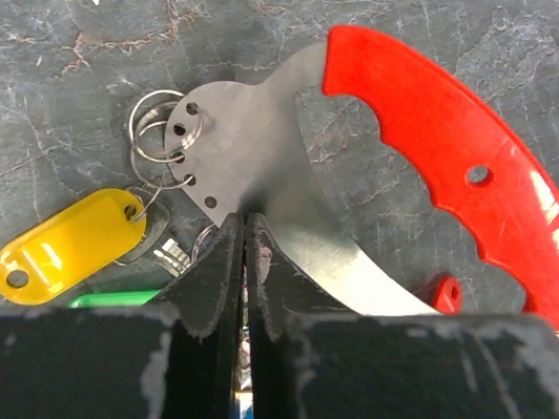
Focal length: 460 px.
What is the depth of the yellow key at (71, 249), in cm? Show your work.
True span ~ 2.1 cm
Edge pixels: (52, 217), (88, 277)
Span in the image = sqrt((88 - 52)**2 + (277 - 217)**2) = 70 px
Distance from the camera = focal length * true span / span in the image = 460 * 2.1 / 70 = 13.8 cm
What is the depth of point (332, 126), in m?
0.178
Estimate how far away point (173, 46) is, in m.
0.150
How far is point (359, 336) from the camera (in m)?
0.032
